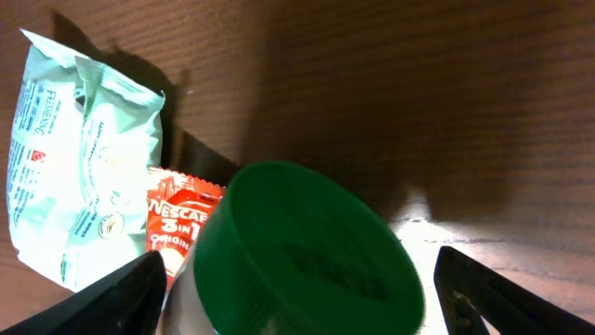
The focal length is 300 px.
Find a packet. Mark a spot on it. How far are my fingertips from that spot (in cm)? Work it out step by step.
Where the fingertips would meet: at (294, 277), depth ≈ 9.5 cm
Packet: at (85, 135), depth ≈ 12.7 cm
Forward = object depth − fingertip depth = 12.7 − 9.5 = 3.2 cm
Right of the fingertips ≈ -8.9 cm
Down from the fingertips ≈ -4.8 cm
Straight-line distance = √(forward² + right² + down²) = √(3.2² + (-8.9)² + (-4.8)²) = 10.6 cm
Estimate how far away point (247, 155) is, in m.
0.131
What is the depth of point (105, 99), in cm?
12.5
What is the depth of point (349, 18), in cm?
10.3
